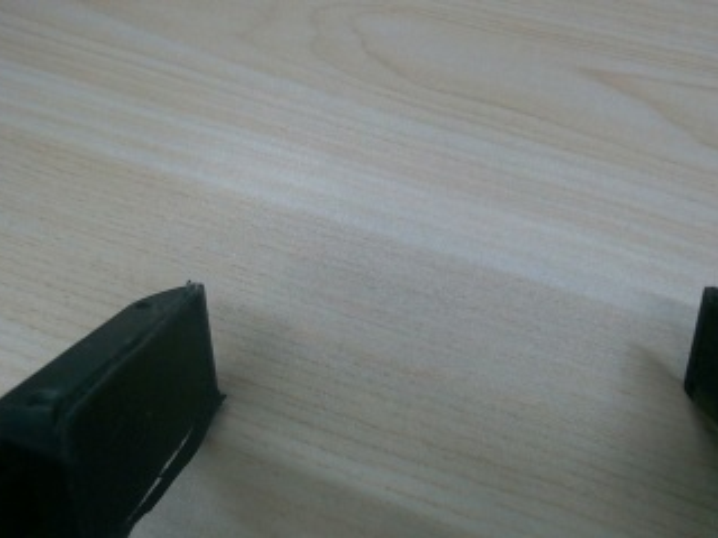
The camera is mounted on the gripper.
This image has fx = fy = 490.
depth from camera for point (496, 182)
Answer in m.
0.117 m

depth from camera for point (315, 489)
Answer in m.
0.089 m

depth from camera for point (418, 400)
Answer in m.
0.095 m

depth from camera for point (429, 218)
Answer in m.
0.114 m

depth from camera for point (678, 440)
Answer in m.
0.086 m

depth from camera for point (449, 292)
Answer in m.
0.104 m

